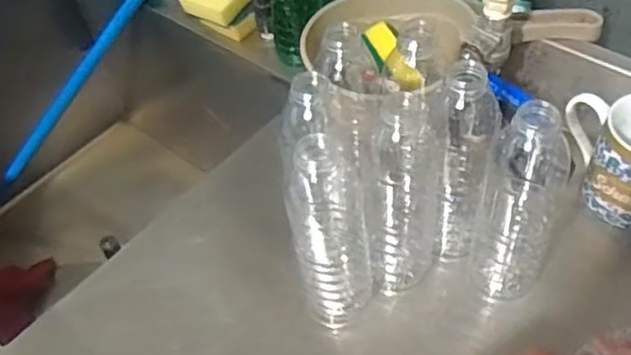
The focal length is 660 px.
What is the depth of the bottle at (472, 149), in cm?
55.3
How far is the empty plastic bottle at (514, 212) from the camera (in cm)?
54.6
